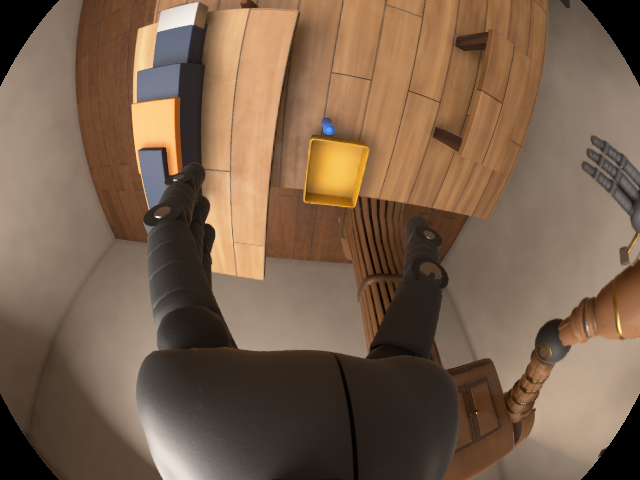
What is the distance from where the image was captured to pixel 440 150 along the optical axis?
468 millimetres

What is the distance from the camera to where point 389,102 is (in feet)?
1.310

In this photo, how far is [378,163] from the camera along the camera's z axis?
1.641ft

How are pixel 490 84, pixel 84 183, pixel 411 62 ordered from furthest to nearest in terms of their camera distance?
pixel 84 183 → pixel 411 62 → pixel 490 84

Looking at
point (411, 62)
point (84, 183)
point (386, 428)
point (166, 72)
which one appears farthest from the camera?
point (84, 183)

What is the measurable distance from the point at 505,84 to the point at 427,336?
0.506 metres

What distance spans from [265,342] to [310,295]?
1.613ft

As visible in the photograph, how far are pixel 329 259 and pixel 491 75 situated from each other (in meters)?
1.682

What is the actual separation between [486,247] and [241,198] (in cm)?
170.5

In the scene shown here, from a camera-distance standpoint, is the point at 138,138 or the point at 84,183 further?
the point at 84,183

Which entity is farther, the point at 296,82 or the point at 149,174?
the point at 296,82

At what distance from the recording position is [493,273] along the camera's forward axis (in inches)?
47.48

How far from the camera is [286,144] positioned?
0.466 meters

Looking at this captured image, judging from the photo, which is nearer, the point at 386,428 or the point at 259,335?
the point at 386,428

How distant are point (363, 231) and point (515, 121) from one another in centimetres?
81.7

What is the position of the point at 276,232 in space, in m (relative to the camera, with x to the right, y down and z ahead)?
(-0.334, -0.058, 1.618)

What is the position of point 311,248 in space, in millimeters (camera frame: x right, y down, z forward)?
(-69, 69, 1731)

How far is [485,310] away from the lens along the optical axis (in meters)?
1.223

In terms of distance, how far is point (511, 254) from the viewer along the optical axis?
1050mm

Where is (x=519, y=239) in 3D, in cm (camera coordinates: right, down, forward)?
(133.1, -0.3, 98.6)

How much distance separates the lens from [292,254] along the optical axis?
1770 mm

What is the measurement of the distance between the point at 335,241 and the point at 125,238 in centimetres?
218.6

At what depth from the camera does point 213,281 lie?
1494 millimetres
